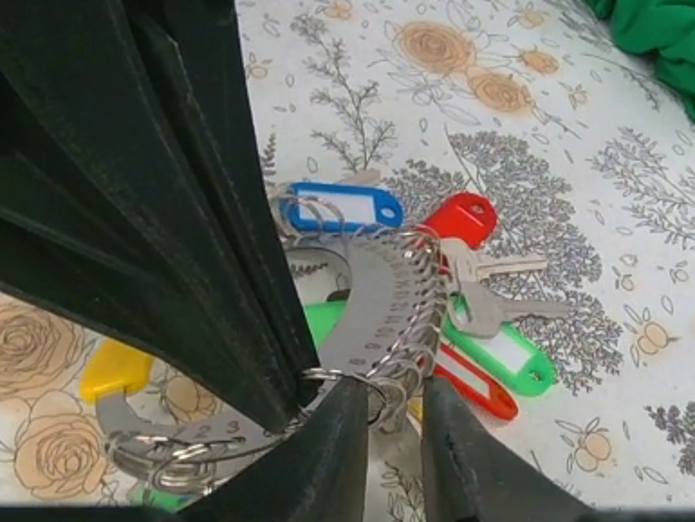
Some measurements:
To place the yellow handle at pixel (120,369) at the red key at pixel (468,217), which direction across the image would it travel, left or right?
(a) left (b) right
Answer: b
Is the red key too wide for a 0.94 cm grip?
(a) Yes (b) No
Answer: a
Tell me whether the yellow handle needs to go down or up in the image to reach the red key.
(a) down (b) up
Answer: b
